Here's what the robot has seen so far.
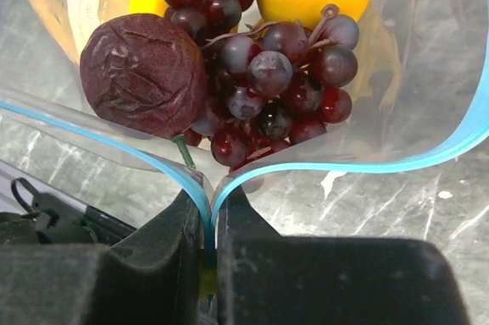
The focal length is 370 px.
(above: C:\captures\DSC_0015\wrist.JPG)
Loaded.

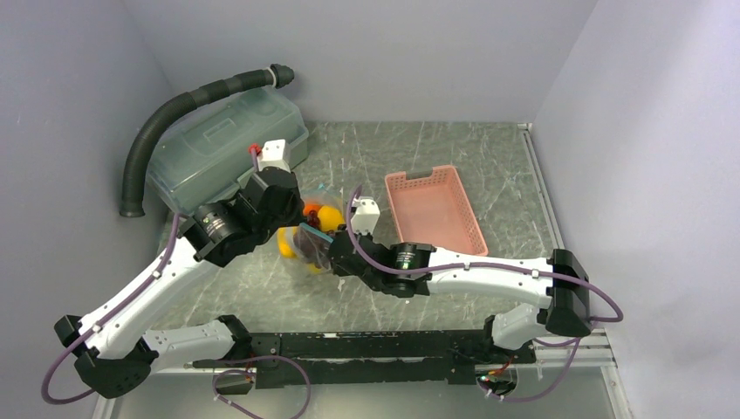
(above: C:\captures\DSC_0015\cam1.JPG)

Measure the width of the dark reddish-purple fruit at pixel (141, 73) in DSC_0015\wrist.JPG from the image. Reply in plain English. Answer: About 5.3 cm across.
